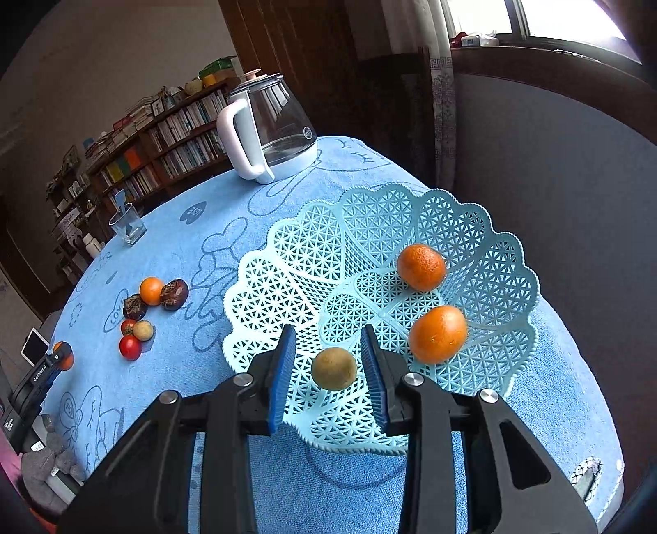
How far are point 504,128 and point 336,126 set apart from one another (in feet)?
4.337

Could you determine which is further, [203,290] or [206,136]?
[206,136]

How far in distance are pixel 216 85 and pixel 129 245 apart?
137.2cm

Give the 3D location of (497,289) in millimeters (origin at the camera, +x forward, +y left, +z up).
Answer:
(148, -121, -15)

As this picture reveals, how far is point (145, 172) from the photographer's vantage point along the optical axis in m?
1.560

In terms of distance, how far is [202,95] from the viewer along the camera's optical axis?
1.219 metres

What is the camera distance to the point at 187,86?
116.1 cm

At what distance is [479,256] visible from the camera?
0.171m

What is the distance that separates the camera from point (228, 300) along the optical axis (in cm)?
16.9

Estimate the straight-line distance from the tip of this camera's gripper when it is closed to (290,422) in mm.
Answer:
49

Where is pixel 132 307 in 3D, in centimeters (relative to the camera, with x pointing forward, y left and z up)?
(25.5, 25.2, -5.1)

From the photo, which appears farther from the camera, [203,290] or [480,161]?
[480,161]

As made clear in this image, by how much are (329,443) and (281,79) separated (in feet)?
1.535

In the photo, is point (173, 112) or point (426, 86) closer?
point (426, 86)

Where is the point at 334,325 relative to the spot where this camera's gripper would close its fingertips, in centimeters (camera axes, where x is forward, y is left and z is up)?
(6.6, -0.6, -0.8)

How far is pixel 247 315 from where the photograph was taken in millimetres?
176

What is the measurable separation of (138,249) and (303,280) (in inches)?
15.49

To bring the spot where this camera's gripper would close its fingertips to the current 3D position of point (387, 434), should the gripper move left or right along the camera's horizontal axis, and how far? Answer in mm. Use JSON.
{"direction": "right", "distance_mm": 18}

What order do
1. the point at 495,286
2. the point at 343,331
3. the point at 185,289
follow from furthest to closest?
the point at 185,289
the point at 343,331
the point at 495,286

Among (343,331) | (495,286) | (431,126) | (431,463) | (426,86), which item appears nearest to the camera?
(431,463)

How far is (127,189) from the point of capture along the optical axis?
5.337 ft

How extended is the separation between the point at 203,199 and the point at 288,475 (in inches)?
19.25

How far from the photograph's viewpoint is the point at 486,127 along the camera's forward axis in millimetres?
645

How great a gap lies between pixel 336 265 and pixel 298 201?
0.482ft

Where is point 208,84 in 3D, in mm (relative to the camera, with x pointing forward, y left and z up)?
(1170, 752, 1182)

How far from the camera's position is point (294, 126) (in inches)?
14.86

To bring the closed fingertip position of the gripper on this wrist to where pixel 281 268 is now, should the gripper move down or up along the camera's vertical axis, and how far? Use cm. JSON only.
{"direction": "up", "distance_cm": 3.7}
